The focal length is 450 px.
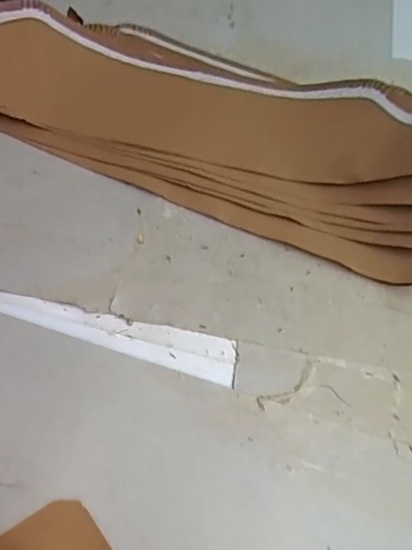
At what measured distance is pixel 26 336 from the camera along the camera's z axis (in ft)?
0.867

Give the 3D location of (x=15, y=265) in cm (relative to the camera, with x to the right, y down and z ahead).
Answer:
(-12.9, -0.6, 30.1)

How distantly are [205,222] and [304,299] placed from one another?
9.5 centimetres

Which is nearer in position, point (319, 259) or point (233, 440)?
point (233, 440)

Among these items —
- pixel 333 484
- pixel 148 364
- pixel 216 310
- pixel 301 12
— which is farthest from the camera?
pixel 301 12

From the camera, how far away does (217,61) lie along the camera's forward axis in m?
0.484

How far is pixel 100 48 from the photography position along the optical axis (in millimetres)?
441

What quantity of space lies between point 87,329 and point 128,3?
45.2 centimetres

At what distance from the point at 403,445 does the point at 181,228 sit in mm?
207

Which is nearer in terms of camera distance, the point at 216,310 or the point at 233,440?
the point at 233,440

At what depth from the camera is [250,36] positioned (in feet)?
1.766

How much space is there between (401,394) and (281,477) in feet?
0.323

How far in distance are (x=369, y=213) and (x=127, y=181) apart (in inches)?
7.29

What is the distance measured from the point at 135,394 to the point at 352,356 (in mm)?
141

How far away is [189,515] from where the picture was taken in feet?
0.703

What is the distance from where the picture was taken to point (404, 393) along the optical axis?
283 millimetres

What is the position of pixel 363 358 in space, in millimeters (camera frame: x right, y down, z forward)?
(99, 54, 295)

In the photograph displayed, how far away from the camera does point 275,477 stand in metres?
0.233

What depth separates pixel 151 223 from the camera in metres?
0.345

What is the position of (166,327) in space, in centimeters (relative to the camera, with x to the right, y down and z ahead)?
(-2.5, 3.4, 28.8)

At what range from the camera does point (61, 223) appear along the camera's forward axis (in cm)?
33.0

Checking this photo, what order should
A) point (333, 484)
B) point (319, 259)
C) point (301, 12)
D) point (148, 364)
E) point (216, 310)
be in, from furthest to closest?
point (301, 12)
point (319, 259)
point (216, 310)
point (148, 364)
point (333, 484)

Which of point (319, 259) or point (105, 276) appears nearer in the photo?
point (105, 276)
